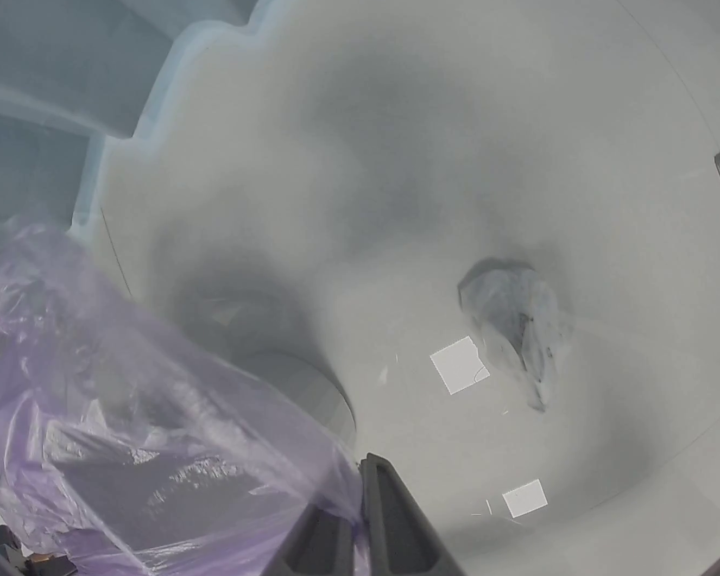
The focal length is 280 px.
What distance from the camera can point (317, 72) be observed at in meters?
0.259

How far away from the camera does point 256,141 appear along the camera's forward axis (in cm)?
27.8

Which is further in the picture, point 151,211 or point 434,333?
point 151,211

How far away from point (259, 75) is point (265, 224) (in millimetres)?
174

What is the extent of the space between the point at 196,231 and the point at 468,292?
30.3 centimetres

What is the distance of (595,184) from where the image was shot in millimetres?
218

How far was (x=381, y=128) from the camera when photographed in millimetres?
256

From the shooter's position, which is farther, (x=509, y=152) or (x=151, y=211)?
(x=151, y=211)

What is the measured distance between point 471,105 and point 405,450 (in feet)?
1.184

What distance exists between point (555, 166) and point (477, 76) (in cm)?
11.7

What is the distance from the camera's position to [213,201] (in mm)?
295

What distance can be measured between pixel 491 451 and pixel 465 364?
4.28 inches

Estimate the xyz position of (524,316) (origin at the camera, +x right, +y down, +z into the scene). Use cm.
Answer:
(11.5, 1.8, 17.9)

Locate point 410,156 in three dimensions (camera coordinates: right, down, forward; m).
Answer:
(0.047, -0.124, 0.254)

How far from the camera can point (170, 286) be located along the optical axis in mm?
319

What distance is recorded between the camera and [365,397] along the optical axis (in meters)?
0.279

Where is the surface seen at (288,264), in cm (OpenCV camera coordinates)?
(-7.3, -2.5, 28.5)

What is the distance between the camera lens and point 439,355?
0.856 feet

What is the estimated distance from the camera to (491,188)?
0.793ft

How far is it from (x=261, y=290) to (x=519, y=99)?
327 mm
